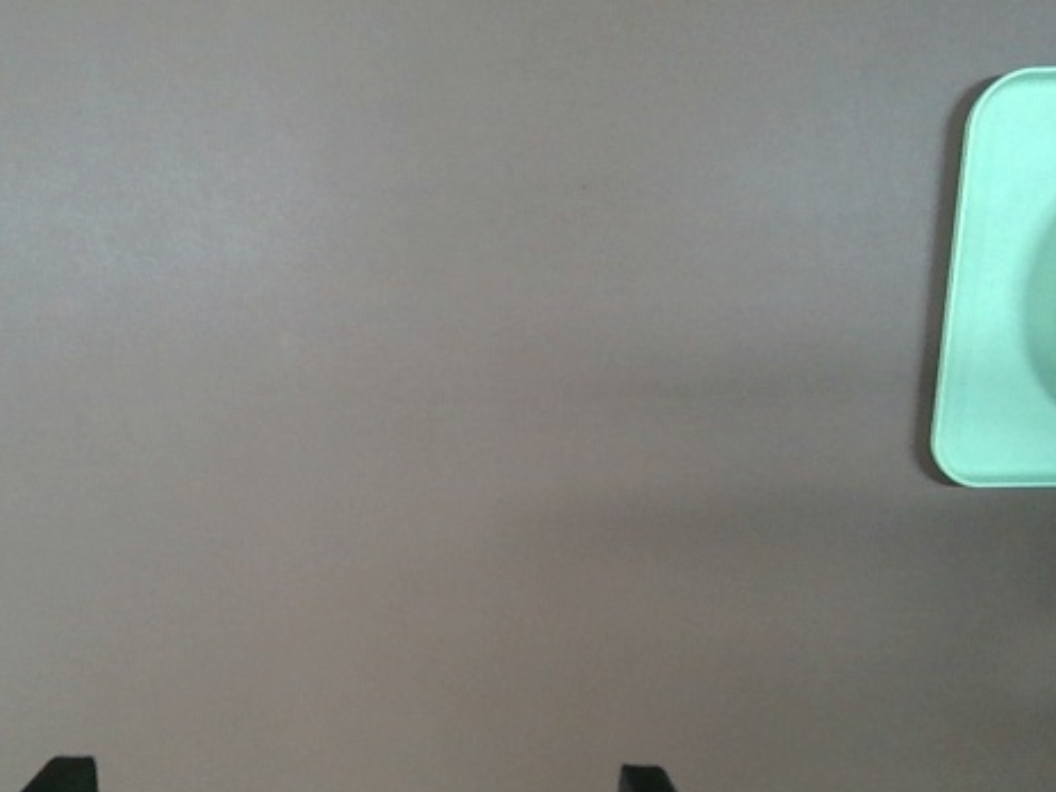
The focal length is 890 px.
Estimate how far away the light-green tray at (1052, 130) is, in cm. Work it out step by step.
Actual span ≈ 26.9 cm
Opposite edges: (1033, 69), (1033, 485)
Apparent span = 485 − 69 = 416 px
Depth = focal length × actual span ÷ apparent span = 890 × 26.9 ÷ 416 = 57.6 cm
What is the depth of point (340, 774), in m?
0.66
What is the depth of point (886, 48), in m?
0.55
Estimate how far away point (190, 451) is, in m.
0.61
